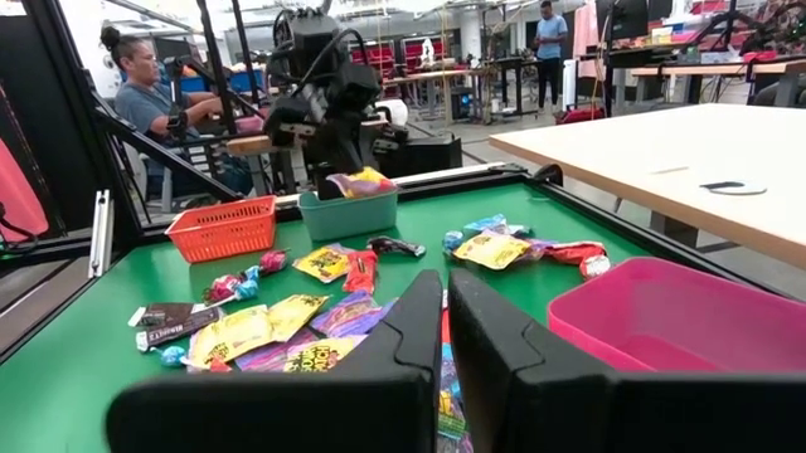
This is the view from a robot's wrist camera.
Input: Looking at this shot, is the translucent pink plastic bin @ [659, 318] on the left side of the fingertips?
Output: No.
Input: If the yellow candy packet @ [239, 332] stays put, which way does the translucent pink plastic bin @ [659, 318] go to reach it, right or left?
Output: Left.
